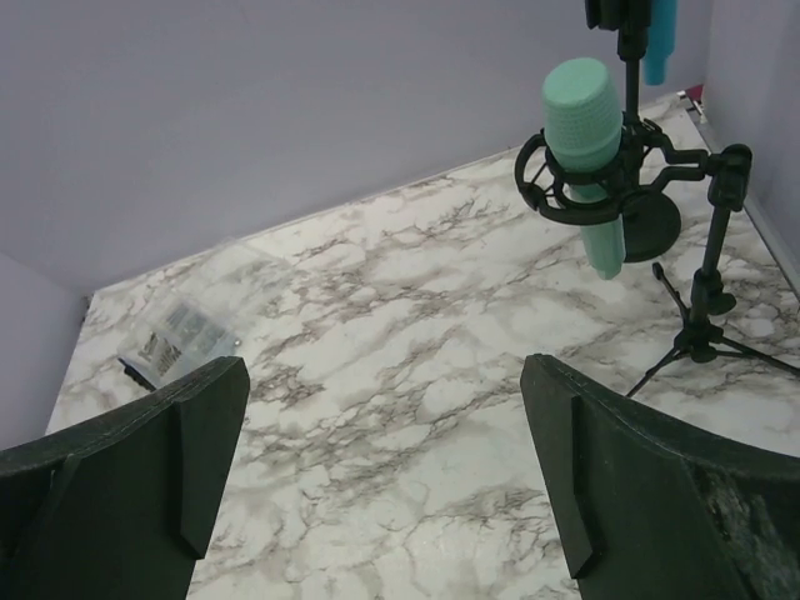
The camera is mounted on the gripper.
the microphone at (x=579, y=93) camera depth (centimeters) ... 26.7
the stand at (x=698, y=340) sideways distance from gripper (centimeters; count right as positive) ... 29.1
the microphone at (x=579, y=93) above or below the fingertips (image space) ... above
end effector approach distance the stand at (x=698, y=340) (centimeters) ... 19.0
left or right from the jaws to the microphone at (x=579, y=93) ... right
